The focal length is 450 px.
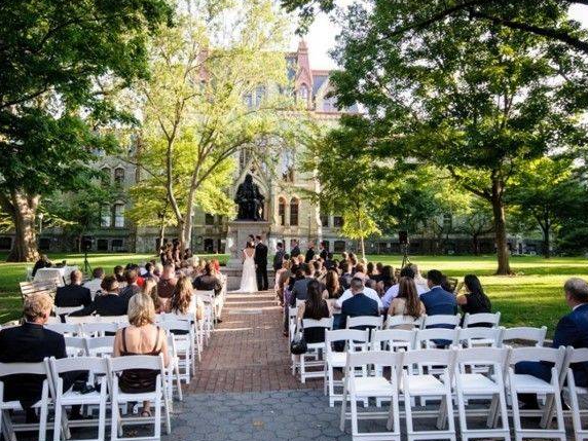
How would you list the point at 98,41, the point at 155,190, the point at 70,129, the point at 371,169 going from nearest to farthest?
the point at 98,41 → the point at 70,129 → the point at 371,169 → the point at 155,190

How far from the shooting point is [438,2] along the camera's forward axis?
12854mm

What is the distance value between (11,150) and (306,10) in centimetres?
1151

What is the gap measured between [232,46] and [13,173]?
12.7 meters

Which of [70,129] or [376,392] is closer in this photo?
[376,392]

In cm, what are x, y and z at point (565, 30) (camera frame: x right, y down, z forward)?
(722, -507, 1224)

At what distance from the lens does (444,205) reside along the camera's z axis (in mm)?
53097

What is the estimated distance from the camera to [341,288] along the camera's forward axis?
9.91 meters

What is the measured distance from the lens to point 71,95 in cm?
1351

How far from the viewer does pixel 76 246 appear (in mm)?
52125

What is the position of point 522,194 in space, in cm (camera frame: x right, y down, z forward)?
(1979, -225, 3995)

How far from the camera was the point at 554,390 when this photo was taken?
4.93m

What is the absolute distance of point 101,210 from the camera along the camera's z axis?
149 feet

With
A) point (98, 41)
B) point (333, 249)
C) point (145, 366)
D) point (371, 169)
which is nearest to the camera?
point (145, 366)

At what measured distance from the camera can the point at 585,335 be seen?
517 cm

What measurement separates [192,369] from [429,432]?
13.9 feet

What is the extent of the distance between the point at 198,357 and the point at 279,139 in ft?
65.3

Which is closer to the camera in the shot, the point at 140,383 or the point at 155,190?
the point at 140,383

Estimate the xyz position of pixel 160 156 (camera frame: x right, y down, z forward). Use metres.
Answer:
(-9.81, -4.69, 32.25)

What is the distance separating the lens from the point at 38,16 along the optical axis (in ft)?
36.2

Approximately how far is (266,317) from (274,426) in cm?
767

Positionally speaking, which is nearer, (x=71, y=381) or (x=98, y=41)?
(x=71, y=381)

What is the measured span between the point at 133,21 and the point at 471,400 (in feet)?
39.3
